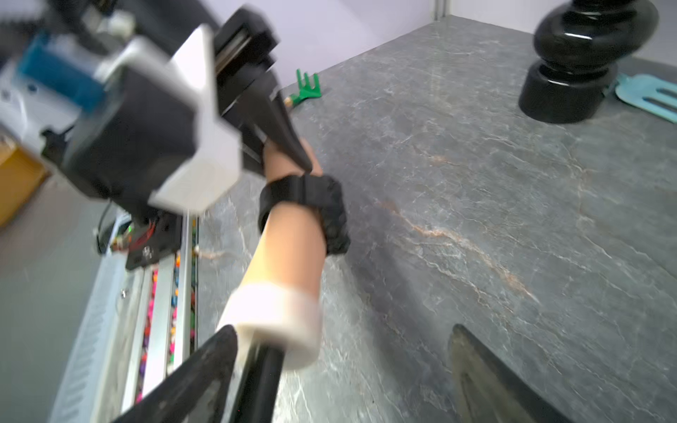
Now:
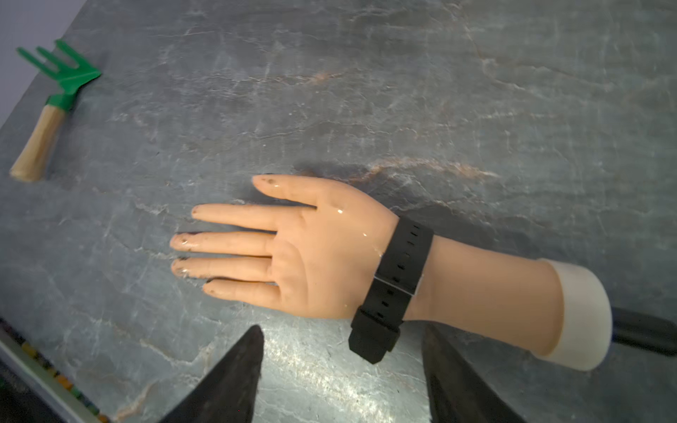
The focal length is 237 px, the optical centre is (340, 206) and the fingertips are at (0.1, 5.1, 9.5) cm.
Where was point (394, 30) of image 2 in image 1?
[514, 159]
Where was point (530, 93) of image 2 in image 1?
[616, 265]
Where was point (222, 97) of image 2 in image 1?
[371, 138]
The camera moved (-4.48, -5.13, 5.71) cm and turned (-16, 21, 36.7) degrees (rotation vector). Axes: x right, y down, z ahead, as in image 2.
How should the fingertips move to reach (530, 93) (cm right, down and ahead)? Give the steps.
Match in image 1: (616, 265)
Lens distortion: small
Without the rotation = (616, 265) rotated by (16, -21, -36.7) degrees = (448, 80)
Disparity in x = 448 - 530 = -82 px
Pixels from centre = 448 - 340 = 108 px
Depth = (focal length * move right - pixels from centre * move ahead) / disparity = (237 * (-4.48) - 108 * 5.71) / (-82) = (-1061.76 - 616.68) / (-82) = -1678.44 / (-82) = 20.5 cm
Right of the camera: about 16.5 cm
Down from the camera: about -9.1 cm
From the fingertips = (right, down, depth) - fingertips = (16.5, -9.1, 20.5) - (0.1, 5.1, 9.5) = (16.4, -14.2, 11.0) cm
Would the fingertips close on that exact spot? no
